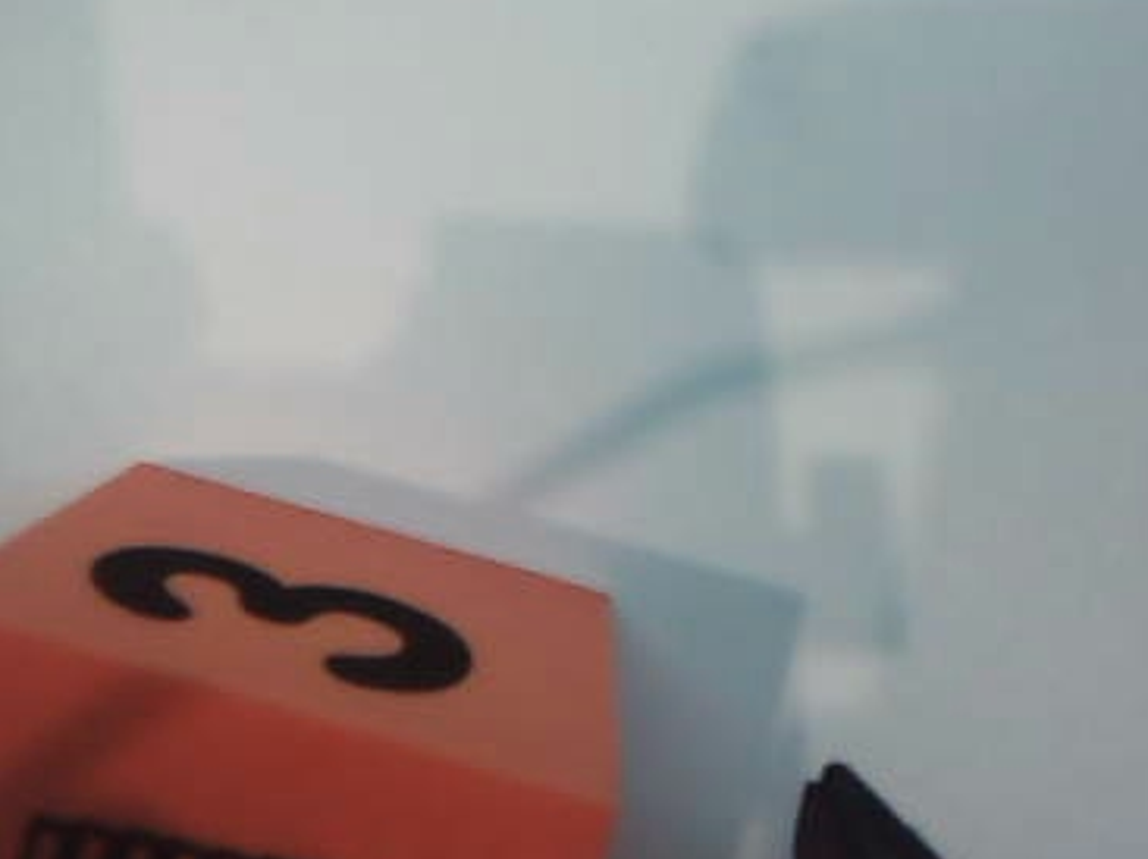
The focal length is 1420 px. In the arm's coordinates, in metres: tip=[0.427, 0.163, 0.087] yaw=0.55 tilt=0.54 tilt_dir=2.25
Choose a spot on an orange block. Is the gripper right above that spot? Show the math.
Orange block: pixel (243, 772)
Going straight down, the gripper lands at: (279, 817)
Offset right in the picture ~ -0.002 m
Offset up in the picture ~ 0.004 m
Picture right, in the arm's axes = (cos(yaw), sin(yaw)) = (cos(0.55), sin(0.55)) = (0.853, 0.523)
Picture up, in the arm's axes = (-sin(yaw), cos(yaw)) = (-0.523, 0.853)
Move = offset right * picture right + offset up * picture up = -0.002 * (0.853, 0.523) + 0.004 * (-0.523, 0.853) = (-0.004, 0.002) m
Goal = tip + move = (0.427, 0.163) + (-0.004, 0.002) = (0.423, 0.165) m
Length of the move = sqrt((-0.004)**2 + 0.002**2) = 0.004 m
Lined up (within 0.02 m)? 0.004 < 0.02, so yes
